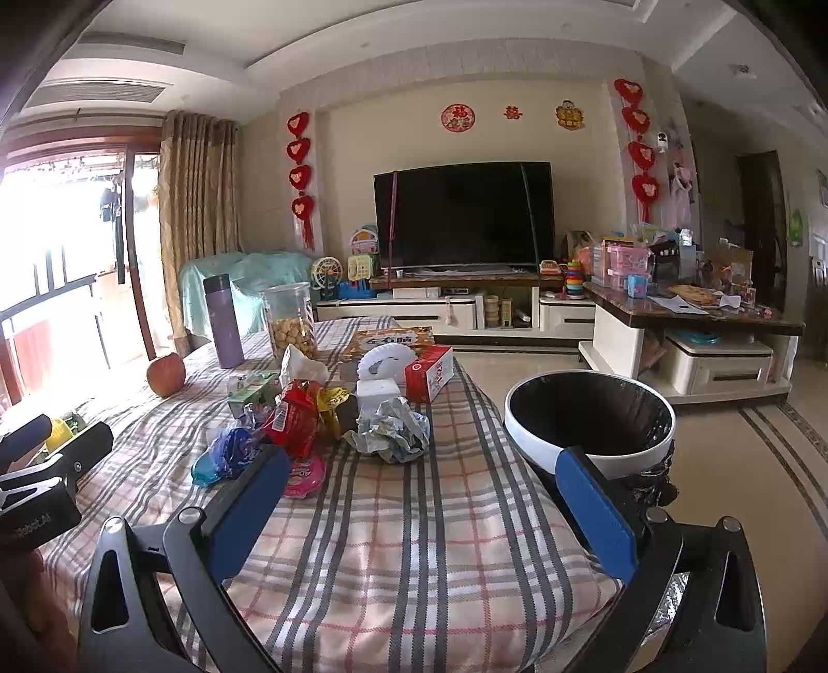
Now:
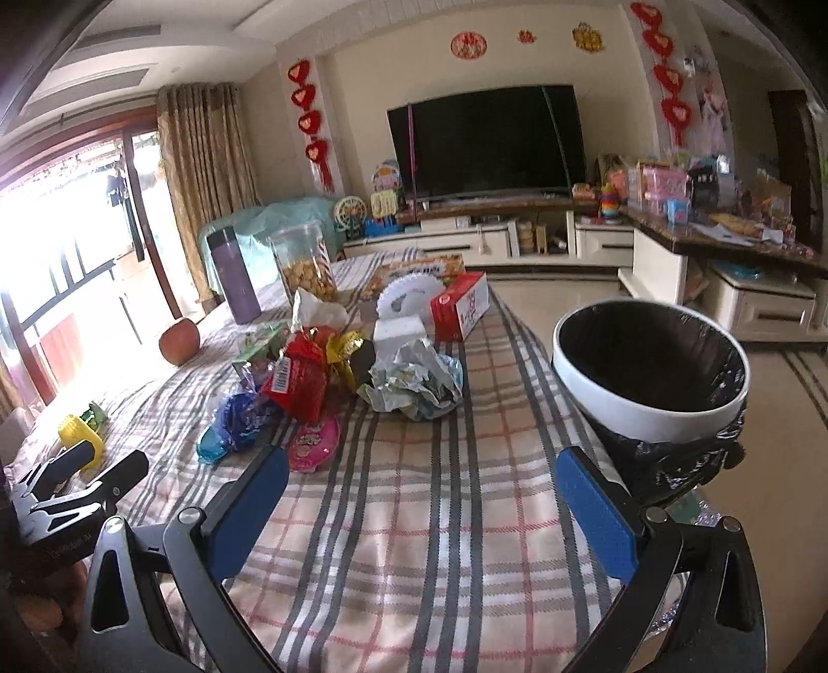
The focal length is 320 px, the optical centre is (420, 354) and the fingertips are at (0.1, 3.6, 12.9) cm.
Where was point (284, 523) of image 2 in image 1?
[278, 537]
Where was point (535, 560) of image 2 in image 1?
[488, 563]
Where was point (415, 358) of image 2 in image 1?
[393, 412]
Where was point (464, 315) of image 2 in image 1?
[432, 381]
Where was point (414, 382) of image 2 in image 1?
[392, 431]
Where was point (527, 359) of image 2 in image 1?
[483, 418]
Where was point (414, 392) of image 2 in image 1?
[392, 438]
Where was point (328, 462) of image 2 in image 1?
[316, 491]
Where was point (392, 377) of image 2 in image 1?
[375, 425]
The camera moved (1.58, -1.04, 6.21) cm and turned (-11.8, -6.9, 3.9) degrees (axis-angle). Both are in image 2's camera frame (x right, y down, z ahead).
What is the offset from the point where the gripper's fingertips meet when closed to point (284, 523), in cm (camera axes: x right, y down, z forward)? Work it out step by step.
Match in image 1: (278, 537)
Lens distortion: too large to triangulate
Depth by eye ≈ 18.6 cm
Right of the camera ≈ -9.5 cm
Down from the camera ≈ 11.8 cm
Offset = (right, down, depth) - fingertips = (-9.5, 11.8, 18.6) - (0.1, 3.6, 12.9) = (-9.6, 8.2, 5.7) cm
Between the fingers? no
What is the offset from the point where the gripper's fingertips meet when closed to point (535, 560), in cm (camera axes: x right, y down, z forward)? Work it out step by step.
Match in image 1: (488, 563)
Lens distortion: noticeable, but triangulation still works here
Corrected for the turn = (488, 563) rotated by (11.8, 6.9, -3.9) degrees = (532, 478)
Shift in y = 478 - 560 = -82 px
Pixels from centre = 478 - 354 = 124 px
Depth = (focal length × move down - pixels from centre × move ahead) / shift = (320 × (-1.04) - 124 × 6.21) / (-82) = (-332.8 - 770.04) / (-82) = -1102.84 / (-82) = 13.4 cm
Right of the camera ≈ 6.0 cm
Down from the camera ≈ 10.8 cm
Offset = (right, down, depth) - fingertips = (6.0, 10.8, 13.4) - (0.1, 3.6, 12.9) = (5.9, 7.2, 0.5) cm
Between the fingers? no
